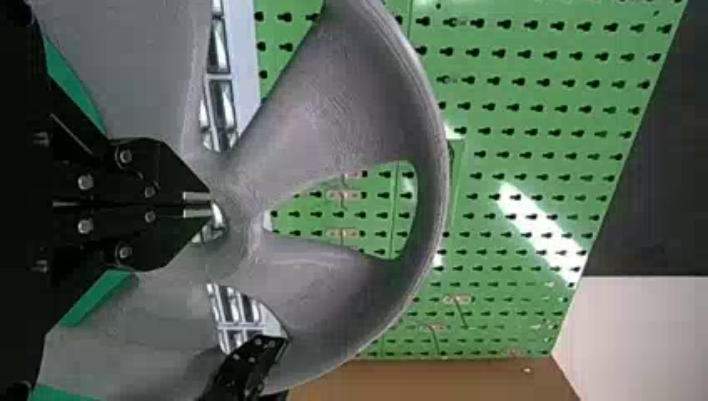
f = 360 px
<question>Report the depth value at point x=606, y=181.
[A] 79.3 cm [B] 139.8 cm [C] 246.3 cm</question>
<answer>[A] 79.3 cm</answer>
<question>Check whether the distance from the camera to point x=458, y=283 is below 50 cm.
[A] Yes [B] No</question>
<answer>[B] No</answer>
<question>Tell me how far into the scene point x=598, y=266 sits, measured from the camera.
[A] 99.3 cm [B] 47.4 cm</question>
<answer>[A] 99.3 cm</answer>
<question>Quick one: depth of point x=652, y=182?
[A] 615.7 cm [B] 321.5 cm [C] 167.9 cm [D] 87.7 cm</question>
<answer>[D] 87.7 cm</answer>
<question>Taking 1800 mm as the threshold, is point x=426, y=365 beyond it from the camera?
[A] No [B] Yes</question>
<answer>[A] No</answer>
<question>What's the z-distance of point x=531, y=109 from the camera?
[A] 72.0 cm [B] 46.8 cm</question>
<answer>[A] 72.0 cm</answer>
